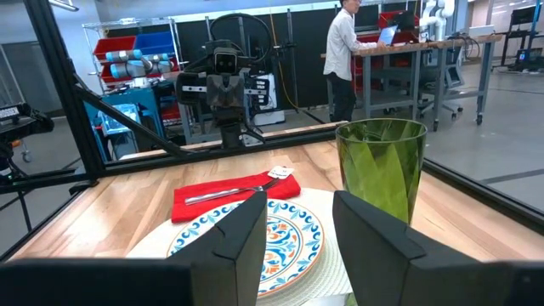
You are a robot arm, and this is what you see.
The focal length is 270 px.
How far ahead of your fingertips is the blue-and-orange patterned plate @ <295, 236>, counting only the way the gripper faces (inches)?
8.3 inches or so.
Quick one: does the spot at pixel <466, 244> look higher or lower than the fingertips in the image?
The spot at pixel <466, 244> is lower in the image.
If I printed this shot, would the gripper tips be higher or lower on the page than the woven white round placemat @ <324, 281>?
The gripper tips are higher in the shot.
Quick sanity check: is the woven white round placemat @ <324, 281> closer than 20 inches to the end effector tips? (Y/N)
Y
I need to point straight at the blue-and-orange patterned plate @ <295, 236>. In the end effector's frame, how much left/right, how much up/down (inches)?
It's 0.7 inches right and 7.0 inches down.
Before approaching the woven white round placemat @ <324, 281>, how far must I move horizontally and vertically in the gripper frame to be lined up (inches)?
The gripper should go 1.8 inches right and 7.1 inches down.
